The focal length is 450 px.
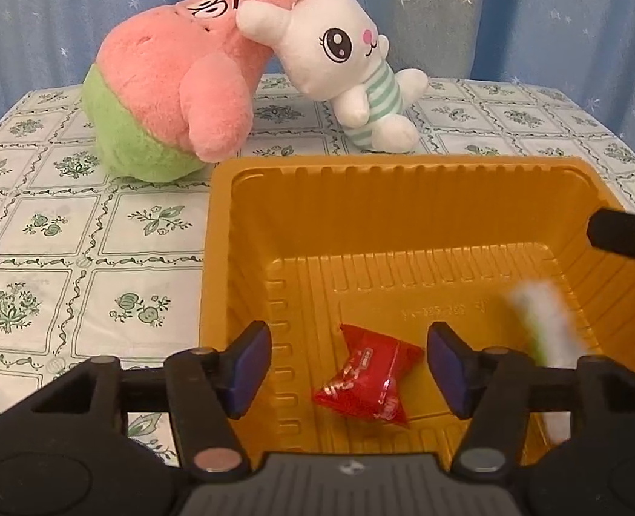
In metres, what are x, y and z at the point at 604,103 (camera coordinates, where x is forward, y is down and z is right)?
(0.665, -0.274, 0.519)

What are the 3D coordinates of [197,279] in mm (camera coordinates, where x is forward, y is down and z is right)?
(293, 15, -80)

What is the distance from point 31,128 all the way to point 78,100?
3.13 inches

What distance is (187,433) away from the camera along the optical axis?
0.233ft

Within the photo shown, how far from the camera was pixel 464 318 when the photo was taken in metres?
0.278

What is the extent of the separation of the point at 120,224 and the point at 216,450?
11.73 inches

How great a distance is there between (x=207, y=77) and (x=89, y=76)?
115mm

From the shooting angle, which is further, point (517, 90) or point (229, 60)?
point (517, 90)

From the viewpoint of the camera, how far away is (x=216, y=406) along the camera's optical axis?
0.080m

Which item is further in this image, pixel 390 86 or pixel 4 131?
pixel 4 131

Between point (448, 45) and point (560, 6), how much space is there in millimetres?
212

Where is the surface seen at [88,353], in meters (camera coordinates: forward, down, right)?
(0.247, 0.060, -0.140)

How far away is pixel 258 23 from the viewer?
1.029 feet

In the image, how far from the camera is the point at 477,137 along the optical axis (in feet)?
1.482

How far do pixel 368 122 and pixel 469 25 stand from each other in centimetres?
27.8

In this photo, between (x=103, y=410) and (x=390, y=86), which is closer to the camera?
(x=103, y=410)

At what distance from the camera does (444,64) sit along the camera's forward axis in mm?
565

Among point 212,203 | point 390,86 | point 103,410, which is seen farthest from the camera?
point 390,86

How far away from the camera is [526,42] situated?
1.943 feet

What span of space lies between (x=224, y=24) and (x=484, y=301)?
28.8 centimetres

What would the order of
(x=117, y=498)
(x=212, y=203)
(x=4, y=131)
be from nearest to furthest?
1. (x=117, y=498)
2. (x=212, y=203)
3. (x=4, y=131)

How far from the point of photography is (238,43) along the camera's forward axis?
1.087 feet

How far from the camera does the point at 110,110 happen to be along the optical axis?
0.305 m
